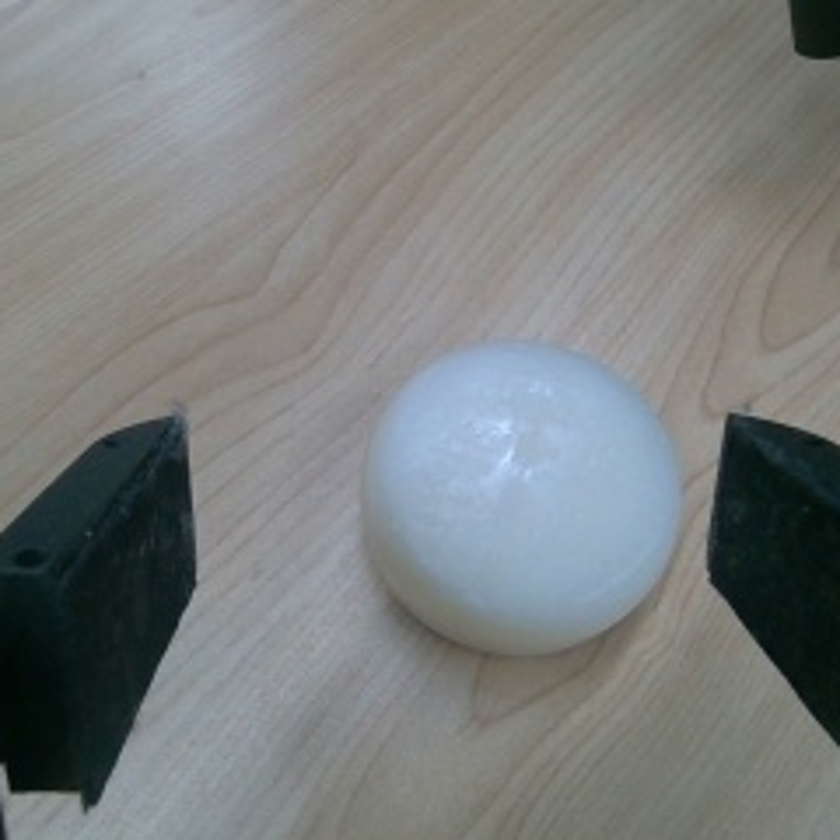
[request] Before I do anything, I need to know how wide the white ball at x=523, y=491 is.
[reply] 64 millimetres.
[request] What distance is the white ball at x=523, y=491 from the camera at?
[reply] 147 millimetres.
